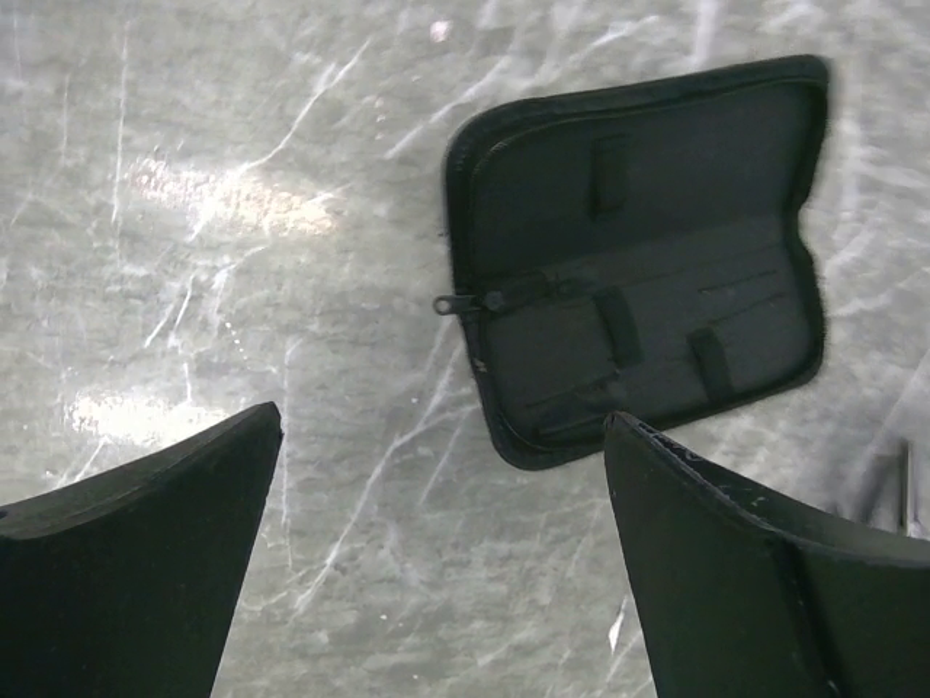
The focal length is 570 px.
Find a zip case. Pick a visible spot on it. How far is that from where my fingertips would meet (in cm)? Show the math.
Where the fingertips would meet: pixel (440, 420), depth ≈ 14.9 cm
Zip case: pixel (634, 275), depth ≈ 32.3 cm
Forward = object depth - fingertip depth = 32.3 - 14.9 = 17.4 cm
Right of the fingertips ≈ 10.3 cm
Down from the fingertips ≈ -6.1 cm
Distance = √(forward² + right² + down²) = √(17.4² + 10.3² + (-6.1)²) = 21.1 cm
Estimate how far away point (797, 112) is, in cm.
29.4
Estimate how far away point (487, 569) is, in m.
0.331
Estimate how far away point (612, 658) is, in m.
0.360
